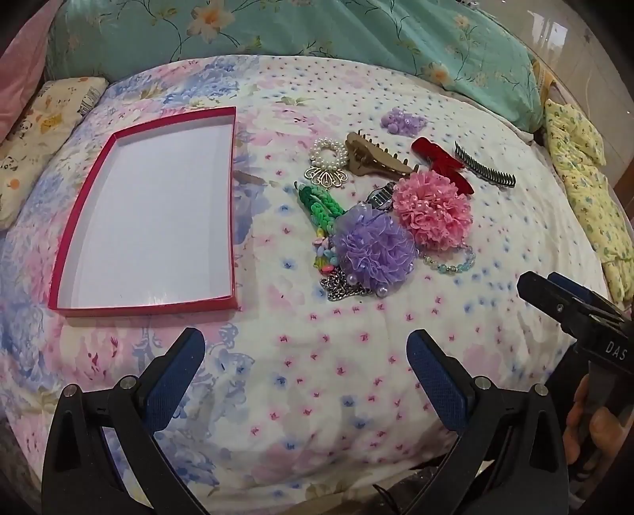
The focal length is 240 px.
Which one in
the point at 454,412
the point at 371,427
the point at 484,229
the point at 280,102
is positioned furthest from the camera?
the point at 280,102

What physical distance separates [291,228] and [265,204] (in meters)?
0.04

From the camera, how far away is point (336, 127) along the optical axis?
355mm

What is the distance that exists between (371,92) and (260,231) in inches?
16.42

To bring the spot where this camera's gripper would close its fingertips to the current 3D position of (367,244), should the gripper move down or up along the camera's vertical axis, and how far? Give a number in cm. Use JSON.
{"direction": "up", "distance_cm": 4.9}

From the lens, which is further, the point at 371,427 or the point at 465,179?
the point at 465,179

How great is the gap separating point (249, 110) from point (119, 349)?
1.234 feet

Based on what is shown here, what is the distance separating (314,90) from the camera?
39.9 centimetres

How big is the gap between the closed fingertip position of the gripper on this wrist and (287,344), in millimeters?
69

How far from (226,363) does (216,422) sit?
2.07 inches

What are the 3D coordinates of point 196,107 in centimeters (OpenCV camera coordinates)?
(-18.8, -26.3, 33.0)

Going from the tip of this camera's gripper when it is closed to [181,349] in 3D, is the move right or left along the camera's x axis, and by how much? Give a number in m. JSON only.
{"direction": "left", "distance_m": 0.050}

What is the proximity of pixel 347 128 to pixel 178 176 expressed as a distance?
27.3 cm

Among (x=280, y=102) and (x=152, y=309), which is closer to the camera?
(x=152, y=309)

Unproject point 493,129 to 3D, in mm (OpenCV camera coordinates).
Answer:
(510, -357, 445)

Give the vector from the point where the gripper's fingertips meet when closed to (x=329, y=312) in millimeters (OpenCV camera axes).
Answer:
(21, 10, 80)

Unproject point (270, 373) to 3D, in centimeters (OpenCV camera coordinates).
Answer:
(-2.8, 8.9, 17.8)

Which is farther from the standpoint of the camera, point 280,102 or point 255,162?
point 280,102

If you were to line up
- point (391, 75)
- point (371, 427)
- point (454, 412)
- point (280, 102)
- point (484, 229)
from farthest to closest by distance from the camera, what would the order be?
point (391, 75), point (280, 102), point (484, 229), point (371, 427), point (454, 412)

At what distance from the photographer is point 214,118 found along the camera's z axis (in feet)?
0.98

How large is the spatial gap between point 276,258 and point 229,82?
0.40 meters

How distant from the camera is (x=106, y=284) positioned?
0.604ft

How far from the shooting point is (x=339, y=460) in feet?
0.47

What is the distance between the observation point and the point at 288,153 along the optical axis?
0.958 ft

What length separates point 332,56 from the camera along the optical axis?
41.8 cm

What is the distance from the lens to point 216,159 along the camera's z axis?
27.5cm

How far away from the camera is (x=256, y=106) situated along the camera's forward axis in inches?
13.58
